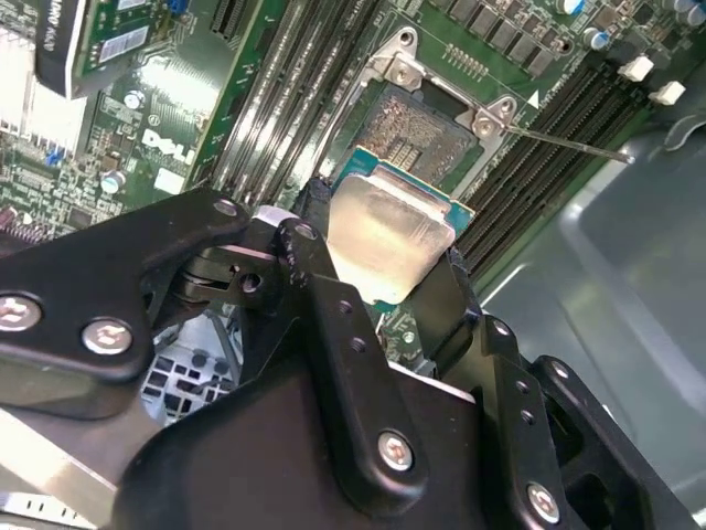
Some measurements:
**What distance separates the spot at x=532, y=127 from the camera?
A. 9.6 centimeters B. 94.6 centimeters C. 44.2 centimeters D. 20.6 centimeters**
D.

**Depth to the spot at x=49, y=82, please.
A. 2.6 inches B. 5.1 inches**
B.

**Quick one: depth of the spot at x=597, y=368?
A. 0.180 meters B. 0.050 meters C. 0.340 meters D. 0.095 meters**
A.

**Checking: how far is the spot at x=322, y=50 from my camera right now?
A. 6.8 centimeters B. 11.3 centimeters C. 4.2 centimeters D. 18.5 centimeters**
D.

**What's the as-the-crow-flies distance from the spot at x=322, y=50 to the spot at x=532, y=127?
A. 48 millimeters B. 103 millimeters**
B.

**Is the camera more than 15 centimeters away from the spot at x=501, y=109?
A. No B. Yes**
B.

